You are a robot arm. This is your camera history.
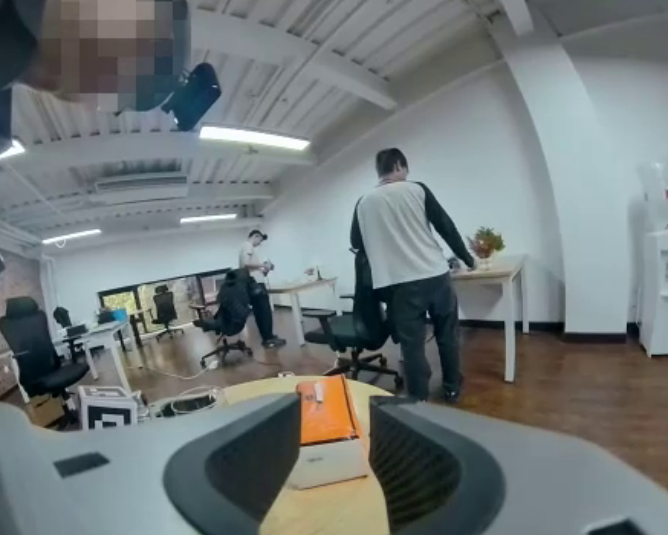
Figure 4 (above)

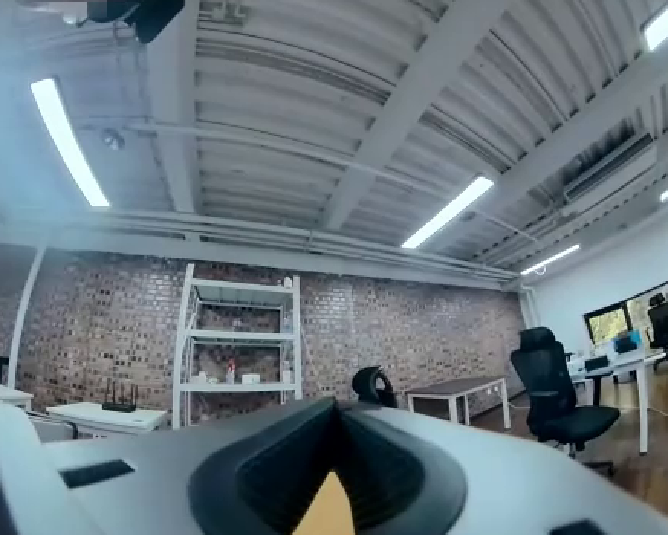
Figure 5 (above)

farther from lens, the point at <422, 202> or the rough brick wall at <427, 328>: The rough brick wall at <427, 328>.
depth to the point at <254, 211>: 2.74 metres.
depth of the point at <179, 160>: 1.57 metres.
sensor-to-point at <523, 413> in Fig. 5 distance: 2.50 metres.
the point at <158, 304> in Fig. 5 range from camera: 2.15 metres.
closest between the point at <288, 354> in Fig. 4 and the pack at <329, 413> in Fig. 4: The pack at <329, 413> in Fig. 4.
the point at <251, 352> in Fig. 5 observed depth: 2.27 metres.
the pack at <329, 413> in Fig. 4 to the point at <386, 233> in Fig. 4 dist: 1.02 metres.
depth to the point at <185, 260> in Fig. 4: 4.78 metres.
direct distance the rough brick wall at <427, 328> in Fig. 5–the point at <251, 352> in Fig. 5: 2.51 metres.
